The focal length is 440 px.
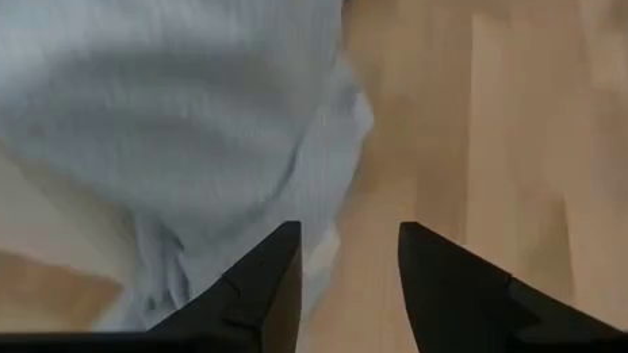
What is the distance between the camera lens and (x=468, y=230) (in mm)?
343

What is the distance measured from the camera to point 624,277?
33.8cm

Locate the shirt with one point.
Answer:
(148, 71)

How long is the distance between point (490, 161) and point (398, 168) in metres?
0.09

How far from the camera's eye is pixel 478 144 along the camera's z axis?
389 millimetres

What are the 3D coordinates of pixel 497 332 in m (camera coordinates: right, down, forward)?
(0.026, 0.022, 0.062)

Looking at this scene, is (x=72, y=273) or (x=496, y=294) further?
(x=72, y=273)

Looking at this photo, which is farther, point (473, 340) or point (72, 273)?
point (72, 273)

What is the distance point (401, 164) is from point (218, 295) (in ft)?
1.02

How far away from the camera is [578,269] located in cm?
33.7

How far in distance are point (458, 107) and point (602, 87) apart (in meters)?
0.17

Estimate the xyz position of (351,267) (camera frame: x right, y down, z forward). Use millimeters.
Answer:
(26, 65, 315)

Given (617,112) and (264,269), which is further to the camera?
(617,112)

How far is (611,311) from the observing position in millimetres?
322

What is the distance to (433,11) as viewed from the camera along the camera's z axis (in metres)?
0.48

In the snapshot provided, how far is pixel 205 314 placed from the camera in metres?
0.06

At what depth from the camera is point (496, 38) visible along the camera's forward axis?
46.9cm

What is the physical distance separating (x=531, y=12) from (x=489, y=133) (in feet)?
0.67
